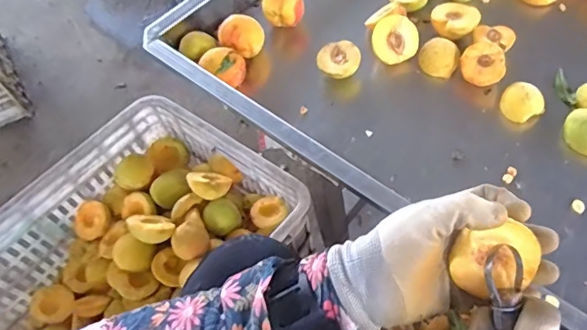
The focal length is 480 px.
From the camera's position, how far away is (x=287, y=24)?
718 millimetres

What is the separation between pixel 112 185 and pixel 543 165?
0.679m

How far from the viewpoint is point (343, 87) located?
2.208 feet

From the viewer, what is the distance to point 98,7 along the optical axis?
4.631 feet

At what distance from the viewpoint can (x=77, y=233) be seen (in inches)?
33.41

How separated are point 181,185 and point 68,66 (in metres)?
0.655

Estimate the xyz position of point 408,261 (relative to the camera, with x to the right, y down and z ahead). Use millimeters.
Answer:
(76, 63, 304)

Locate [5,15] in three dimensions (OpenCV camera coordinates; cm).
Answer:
(-73.2, -38.6, 144.1)

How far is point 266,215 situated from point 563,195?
439 millimetres

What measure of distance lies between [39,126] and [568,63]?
1101mm

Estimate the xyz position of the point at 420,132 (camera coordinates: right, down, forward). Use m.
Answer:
(0.166, -0.042, 0.606)

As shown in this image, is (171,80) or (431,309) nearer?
(431,309)

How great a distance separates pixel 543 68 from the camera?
63.1 cm

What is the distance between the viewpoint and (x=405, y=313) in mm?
316

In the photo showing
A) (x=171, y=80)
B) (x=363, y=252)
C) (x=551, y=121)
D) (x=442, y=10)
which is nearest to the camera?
(x=363, y=252)

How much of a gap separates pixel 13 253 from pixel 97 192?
14.3 cm

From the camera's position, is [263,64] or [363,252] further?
[263,64]

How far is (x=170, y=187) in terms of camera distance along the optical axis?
822mm

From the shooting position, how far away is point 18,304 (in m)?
0.860

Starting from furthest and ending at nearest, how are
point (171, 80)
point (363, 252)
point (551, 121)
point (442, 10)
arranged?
point (171, 80), point (442, 10), point (551, 121), point (363, 252)

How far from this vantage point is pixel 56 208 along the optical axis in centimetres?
82.1

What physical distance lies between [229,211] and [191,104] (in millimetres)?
537

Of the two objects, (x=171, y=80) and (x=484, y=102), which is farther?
(x=171, y=80)
